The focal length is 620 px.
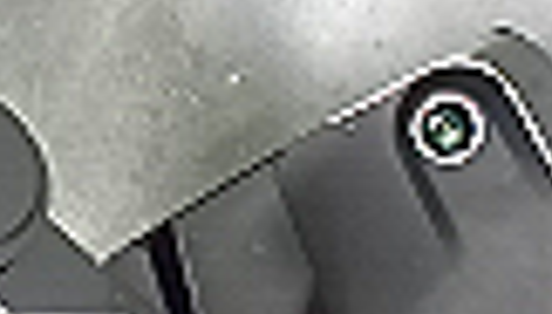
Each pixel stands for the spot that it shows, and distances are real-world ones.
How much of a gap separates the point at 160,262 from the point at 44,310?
34.8 cm

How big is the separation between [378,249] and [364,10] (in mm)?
387

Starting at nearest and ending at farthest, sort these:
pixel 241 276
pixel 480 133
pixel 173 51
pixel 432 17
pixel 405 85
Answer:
pixel 480 133 → pixel 405 85 → pixel 241 276 → pixel 432 17 → pixel 173 51

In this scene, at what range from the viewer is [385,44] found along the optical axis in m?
0.784

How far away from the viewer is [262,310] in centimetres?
63.2

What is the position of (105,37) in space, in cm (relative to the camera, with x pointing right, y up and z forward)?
(-29.2, 20.5, 105.3)

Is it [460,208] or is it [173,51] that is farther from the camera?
[173,51]

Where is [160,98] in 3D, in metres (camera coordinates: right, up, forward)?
(-0.187, 0.094, 0.997)

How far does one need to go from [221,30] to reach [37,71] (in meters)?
0.444

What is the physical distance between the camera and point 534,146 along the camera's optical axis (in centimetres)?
44.1

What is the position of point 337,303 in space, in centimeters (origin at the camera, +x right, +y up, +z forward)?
(5.3, -12.7, 53.9)

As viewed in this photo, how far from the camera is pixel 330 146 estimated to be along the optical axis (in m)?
0.543

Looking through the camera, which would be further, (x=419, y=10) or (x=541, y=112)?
(x=419, y=10)

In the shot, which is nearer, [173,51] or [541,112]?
[541,112]

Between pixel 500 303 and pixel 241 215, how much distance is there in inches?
11.46

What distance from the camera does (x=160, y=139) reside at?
1.006 meters

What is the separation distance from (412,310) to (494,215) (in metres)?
0.104

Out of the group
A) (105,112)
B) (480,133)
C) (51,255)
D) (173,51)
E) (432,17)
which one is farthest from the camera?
(105,112)

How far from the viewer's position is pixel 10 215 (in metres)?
0.332

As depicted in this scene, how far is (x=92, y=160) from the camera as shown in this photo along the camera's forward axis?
110.5 cm

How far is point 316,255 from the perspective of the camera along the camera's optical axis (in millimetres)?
553

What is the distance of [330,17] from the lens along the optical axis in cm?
82.0

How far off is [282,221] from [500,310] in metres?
0.235
